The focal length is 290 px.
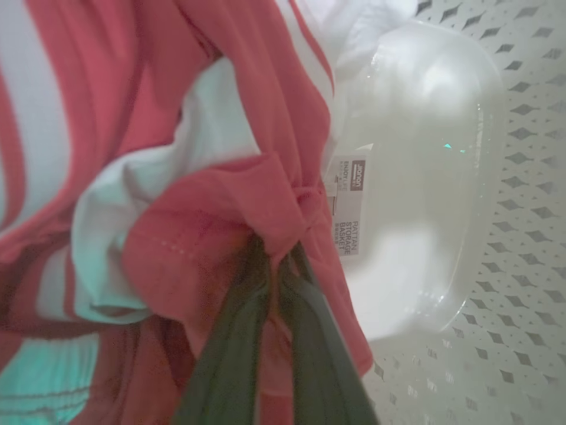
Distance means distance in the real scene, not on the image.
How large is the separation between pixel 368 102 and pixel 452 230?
3.65 inches

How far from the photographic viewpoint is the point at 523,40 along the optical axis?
0.10m

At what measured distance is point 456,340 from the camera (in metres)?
0.17

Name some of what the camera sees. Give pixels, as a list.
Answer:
- red clothes [214, 201]

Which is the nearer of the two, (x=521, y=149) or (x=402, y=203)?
(x=521, y=149)

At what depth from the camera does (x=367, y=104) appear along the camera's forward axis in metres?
0.15

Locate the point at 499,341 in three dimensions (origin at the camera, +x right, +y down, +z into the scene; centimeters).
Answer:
(11.4, 6.8, 15.1)

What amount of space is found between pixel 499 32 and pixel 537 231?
0.09 metres

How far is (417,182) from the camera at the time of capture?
6.84 inches

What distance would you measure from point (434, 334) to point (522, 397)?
2.05 inches

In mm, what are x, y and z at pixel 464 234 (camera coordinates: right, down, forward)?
(107, 13, 170)

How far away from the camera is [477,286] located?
164mm

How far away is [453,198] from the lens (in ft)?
0.56

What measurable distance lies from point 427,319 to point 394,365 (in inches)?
1.41

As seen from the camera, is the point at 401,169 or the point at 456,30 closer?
the point at 456,30

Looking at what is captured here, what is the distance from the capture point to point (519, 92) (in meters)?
0.12

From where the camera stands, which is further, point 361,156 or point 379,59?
point 361,156

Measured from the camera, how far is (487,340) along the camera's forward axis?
0.16 metres
